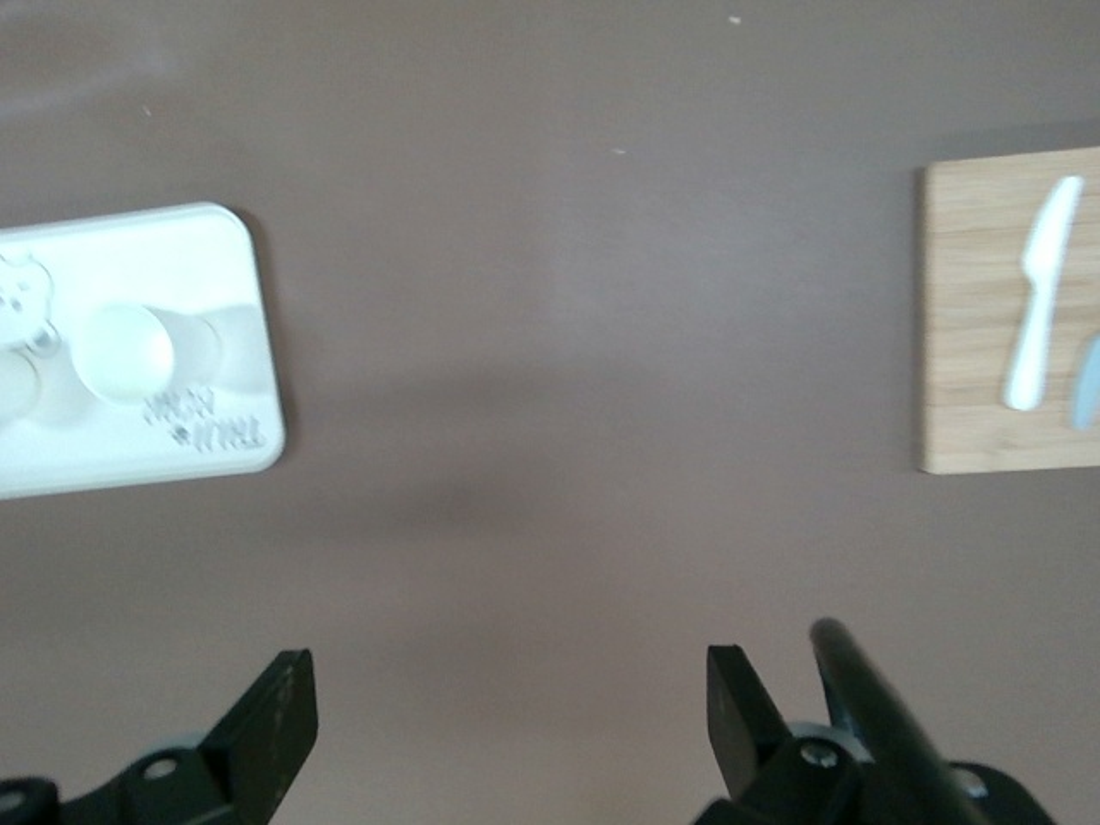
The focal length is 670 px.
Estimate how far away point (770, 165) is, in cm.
50.9
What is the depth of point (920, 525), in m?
0.541
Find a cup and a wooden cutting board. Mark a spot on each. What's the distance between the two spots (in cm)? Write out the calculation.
Cup: pixel (134, 351), depth ≈ 48.7 cm
Wooden cutting board: pixel (983, 201), depth ≈ 48.9 cm
Difference in the image plane ≈ 63.8 cm
Depth difference = 48.9 - 48.7 = 0.2 cm
Straight-line distance = √(difference in the image plane² + depth difference²) = √(63.8² + 0.2²) = 63.8 cm
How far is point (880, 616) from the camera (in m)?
0.554
